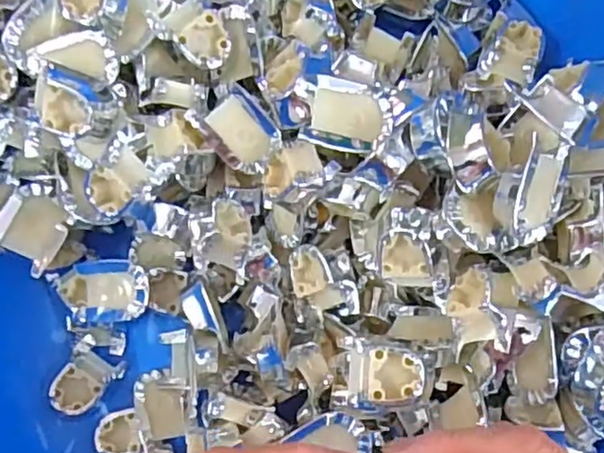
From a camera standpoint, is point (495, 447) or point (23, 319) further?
point (23, 319)

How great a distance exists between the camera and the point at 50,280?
1.456 ft

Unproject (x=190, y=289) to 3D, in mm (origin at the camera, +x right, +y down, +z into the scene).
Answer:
(-71, 41, 401)

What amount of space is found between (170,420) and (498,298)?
23.3 centimetres

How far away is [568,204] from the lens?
0.34 metres

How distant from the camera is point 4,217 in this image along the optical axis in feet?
1.31

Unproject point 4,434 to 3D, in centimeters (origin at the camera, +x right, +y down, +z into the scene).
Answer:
(-18.7, 13.2, 40.2)

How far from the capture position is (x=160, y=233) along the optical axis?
1.251 ft

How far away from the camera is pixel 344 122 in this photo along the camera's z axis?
1.132 ft

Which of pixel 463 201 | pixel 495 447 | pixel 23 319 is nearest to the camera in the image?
pixel 495 447

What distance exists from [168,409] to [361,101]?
0.785 ft

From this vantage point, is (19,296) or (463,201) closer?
(463,201)

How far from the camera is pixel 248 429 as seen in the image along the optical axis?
1.269 feet

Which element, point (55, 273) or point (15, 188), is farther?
point (55, 273)

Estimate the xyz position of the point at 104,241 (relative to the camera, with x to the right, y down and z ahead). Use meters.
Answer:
(-0.141, 0.011, 0.457)

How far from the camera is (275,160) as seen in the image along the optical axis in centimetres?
36.7

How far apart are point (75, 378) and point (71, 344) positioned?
30 millimetres

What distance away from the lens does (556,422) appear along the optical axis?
33.6 cm

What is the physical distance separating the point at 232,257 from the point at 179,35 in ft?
0.46

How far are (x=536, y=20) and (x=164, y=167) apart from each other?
27.1cm

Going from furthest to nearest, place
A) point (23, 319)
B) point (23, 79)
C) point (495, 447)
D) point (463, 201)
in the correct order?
point (23, 319)
point (23, 79)
point (463, 201)
point (495, 447)

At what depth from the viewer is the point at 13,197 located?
1.319 feet
